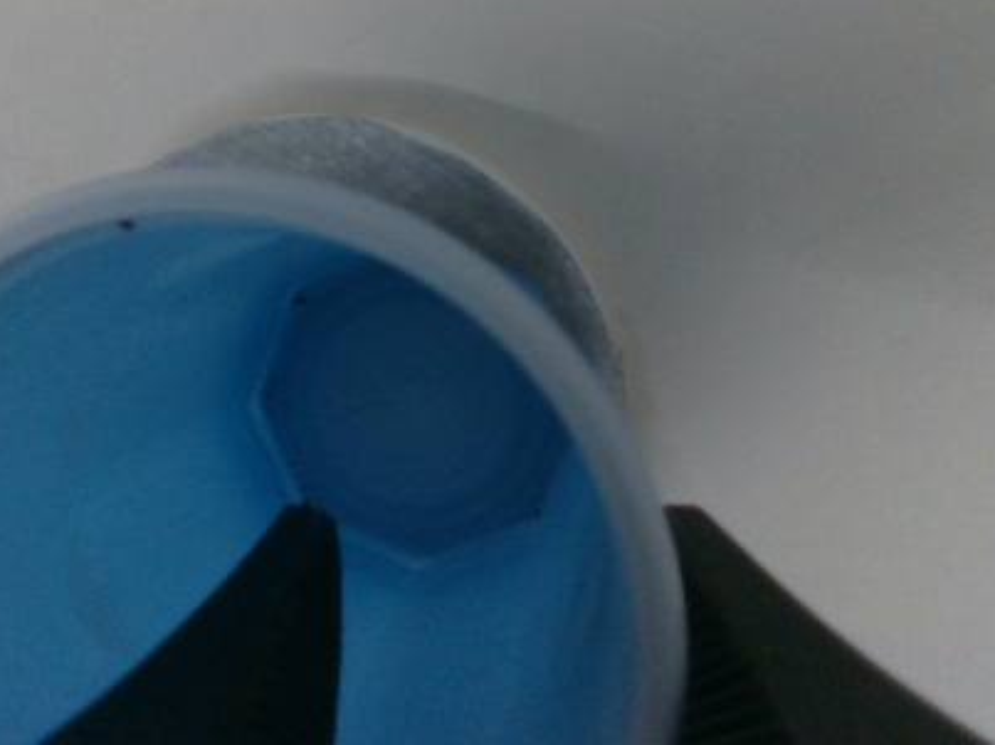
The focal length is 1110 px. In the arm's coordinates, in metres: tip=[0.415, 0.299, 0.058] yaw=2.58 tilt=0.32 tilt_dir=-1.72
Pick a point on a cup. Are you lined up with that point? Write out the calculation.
Cup: at (80, 472)
Where the gripper would land: (501, 518)
Error right in the picture ≈ -0.049 m
Error up in the picture ≈ 0.010 m
Picture right, in the arm's axes = (cos(yaw), sin(yaw)) = (cos(2.58), sin(2.58)) = (-0.846, 0.533)
Picture up, in the arm's axes = (-sin(yaw), cos(yaw)) = (-0.533, -0.846)
Move = error right × picture right + error up × picture up = -0.049 × (-0.846, 0.533) + 0.010 × (-0.533, -0.846) = (0.036, -0.035) m
Target = tip + move = (0.415, 0.299) + (0.036, -0.035) = (0.451, 0.264) m
Distance to move = √(0.036² + (-0.035)²) = 0.050 m
Lined up (within 0.02 m)? 0.050 ≥ 0.02, so no
